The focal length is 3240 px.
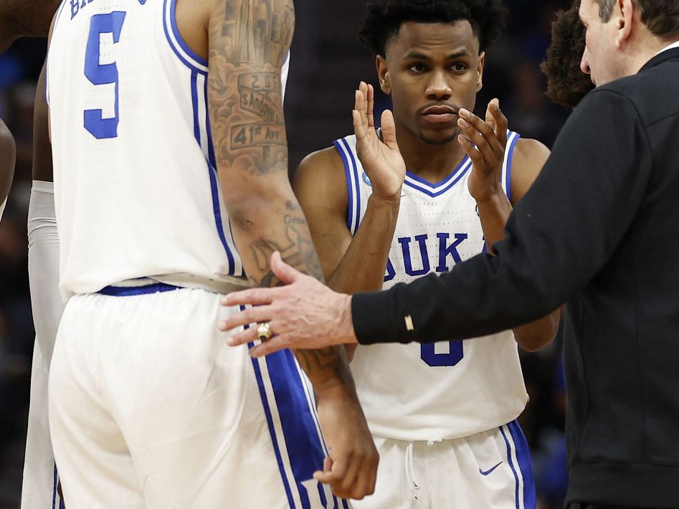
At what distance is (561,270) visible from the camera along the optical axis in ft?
22.2

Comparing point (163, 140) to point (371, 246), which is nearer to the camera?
point (163, 140)

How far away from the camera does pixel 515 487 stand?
936 centimetres

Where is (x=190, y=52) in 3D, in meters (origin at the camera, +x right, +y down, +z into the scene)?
(-0.32, -0.43, 6.91)

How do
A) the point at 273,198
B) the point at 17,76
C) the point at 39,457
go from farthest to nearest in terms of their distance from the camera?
the point at 17,76, the point at 39,457, the point at 273,198

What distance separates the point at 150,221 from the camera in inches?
272

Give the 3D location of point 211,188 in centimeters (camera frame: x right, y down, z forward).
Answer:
(-27, -14, 693)

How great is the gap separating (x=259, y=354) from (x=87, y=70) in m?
0.84

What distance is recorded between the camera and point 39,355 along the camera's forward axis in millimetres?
8983

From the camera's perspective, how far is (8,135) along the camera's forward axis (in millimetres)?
7815

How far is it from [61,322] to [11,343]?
1798 centimetres

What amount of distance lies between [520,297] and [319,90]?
22.9 metres

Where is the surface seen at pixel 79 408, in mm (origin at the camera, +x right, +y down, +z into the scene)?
(-563, 333, 7032)

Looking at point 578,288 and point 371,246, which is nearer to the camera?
point 578,288

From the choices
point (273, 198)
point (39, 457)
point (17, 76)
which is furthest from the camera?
point (17, 76)

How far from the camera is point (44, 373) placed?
8.90m

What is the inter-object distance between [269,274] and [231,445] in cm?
37

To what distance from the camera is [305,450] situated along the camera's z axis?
22.5 ft

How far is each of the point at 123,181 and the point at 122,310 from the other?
28 cm

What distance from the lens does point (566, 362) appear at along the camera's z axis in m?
7.34

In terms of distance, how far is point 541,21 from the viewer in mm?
29013

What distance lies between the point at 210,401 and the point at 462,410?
103 inches

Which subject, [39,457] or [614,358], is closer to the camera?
[614,358]
